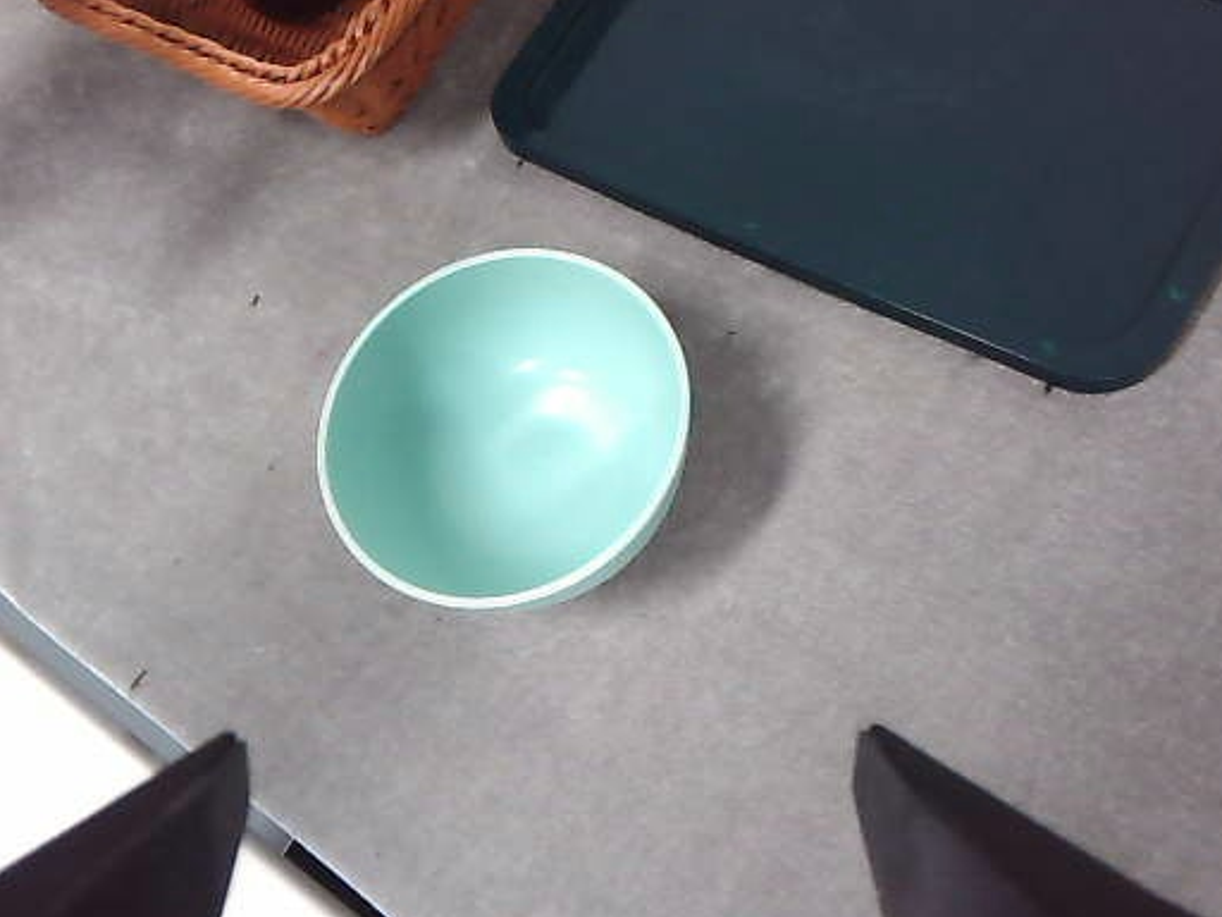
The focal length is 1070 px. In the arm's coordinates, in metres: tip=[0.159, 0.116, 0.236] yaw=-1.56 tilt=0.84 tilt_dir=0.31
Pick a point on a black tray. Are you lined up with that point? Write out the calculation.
Black tray: pixel (1006, 139)
Going straight down, the gripper lands at: (782, 902)
Gap right in the picture ≈ 0.098 m
Gap up in the picture ≈ 0.245 m
Picture right, in the arm's axes = (cos(yaw), sin(yaw)) = (cos(-1.56), sin(-1.56)) = (0.011, -1.000)
Picture up, in the arm's axes = (-sin(yaw), cos(yaw)) = (1.000, 0.011)
Move = gap right × picture right + gap up × picture up = 0.098 × (0.011, -1.000) + 0.245 × (1.000, 0.011) = (0.246, -0.095) m
New position = tip + move = (0.159, 0.116) + (0.246, -0.095) = (0.405, 0.021) m
Length of the move = √(0.246² + (-0.095)²) = 0.264 m
Lined up (within 0.02 m)? 0.264 ≥ 0.02, so no
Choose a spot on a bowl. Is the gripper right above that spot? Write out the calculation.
Bowl: pixel (509, 411)
Going straight down, the gripper lands at: (782, 902)
Gap right in the picture ≈ -0.081 m
Gap up in the picture ≈ 0.166 m
Picture right, in the arm's axes = (cos(yaw), sin(yaw)) = (cos(-1.56), sin(-1.56)) = (0.011, -1.000)
Picture up, in the arm's axes = (-sin(yaw), cos(yaw)) = (1.000, 0.011)
Move = gap right × picture right + gap up × picture up = -0.081 × (0.011, -1.000) + 0.166 × (1.000, 0.011) = (0.165, 0.083) m
New position = tip + move = (0.159, 0.116) + (0.165, 0.083) = (0.324, 0.199) m
Length of the move = √(0.165² + 0.083²) = 0.185 m
Lined up (within 0.02 m)? 0.185 ≥ 0.02, so no
